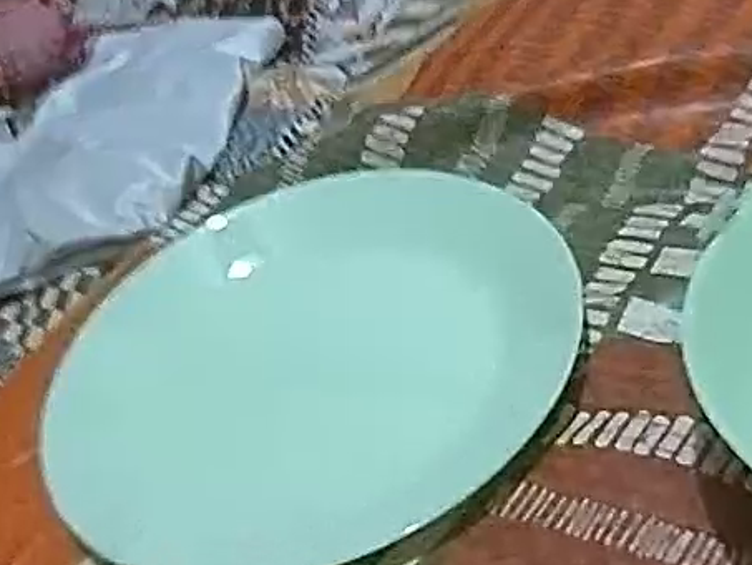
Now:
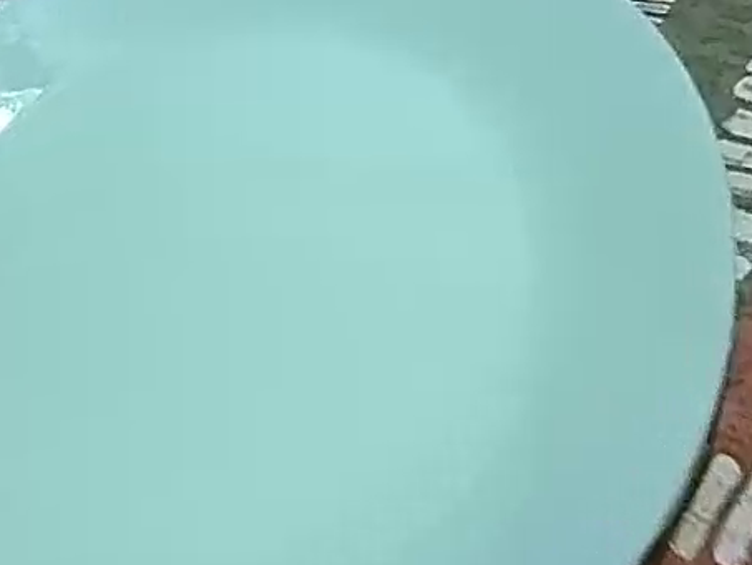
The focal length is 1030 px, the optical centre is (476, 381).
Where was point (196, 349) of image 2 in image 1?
[331, 390]
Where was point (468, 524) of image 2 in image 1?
[463, 440]
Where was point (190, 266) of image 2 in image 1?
[326, 355]
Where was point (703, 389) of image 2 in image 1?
[565, 373]
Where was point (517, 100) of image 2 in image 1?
[488, 268]
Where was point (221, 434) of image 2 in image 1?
[345, 423]
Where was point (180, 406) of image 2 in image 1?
[323, 414]
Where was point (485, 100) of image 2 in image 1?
[473, 270]
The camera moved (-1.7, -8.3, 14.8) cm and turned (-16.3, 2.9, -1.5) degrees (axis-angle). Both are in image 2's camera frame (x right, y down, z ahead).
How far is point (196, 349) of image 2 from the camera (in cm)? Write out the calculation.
Same point in image 1: (331, 390)
Lens distortion: small
Corrected for the turn = (331, 390) rotated by (16.3, -2.9, 1.5) degrees = (274, 83)
Parallax in y = 83 - 349 = -266 px
Pixels from centre = 83 - 381 = -298 px
Depth = (focal length × move down - pixels from centre × move ahead) / parallax = (1030 × (-8.3) - (-298) × 14.8) / (-266) = (-8549 - (-4410.4)) / (-266) = -4138.6 / (-266) = 15.6 cm
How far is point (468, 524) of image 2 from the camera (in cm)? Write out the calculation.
Same point in image 1: (463, 440)
Lens distortion: small
Corrected for the turn = (463, 440) rotated by (16.3, -2.9, 1.5) degrees = (412, 142)
Parallax in y = 142 - 524 = -382 px
Pixels from centre = 142 - 381 = -239 px
Depth = (focal length × move down - pixels from centre × move ahead) / parallax = (1030 × (-8.3) - (-239) × 14.8) / (-382) = (-8549 - (-3537.2)) / (-382) = -5011.8 / (-382) = 13.1 cm
